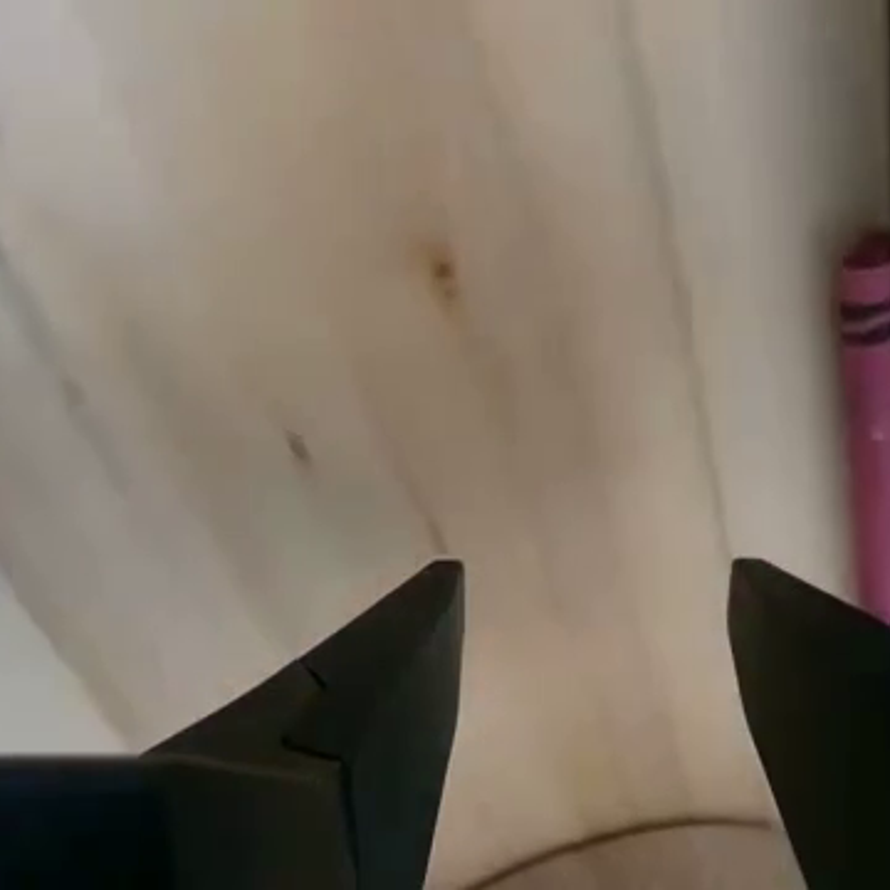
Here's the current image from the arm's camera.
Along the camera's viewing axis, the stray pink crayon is 4.5 inches out.
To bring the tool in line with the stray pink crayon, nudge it right.
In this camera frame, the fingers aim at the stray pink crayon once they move up.
